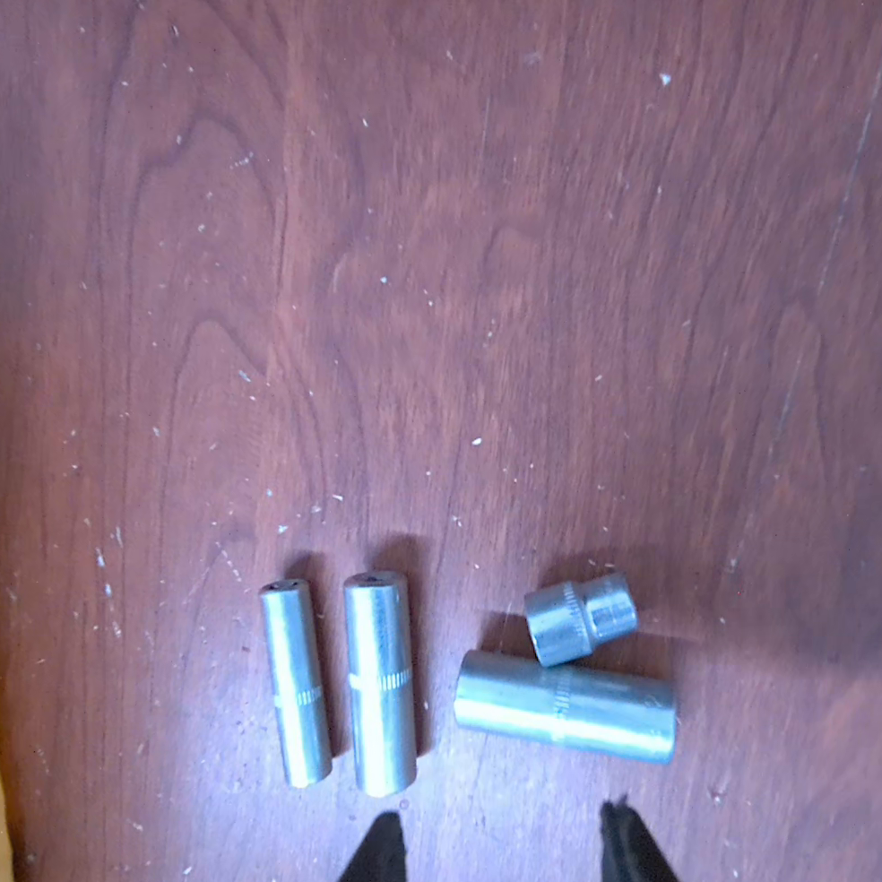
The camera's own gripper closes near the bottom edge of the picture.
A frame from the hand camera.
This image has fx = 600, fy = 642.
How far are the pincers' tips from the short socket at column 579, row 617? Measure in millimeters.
approx. 44 millimeters
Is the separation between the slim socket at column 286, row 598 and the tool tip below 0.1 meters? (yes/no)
yes
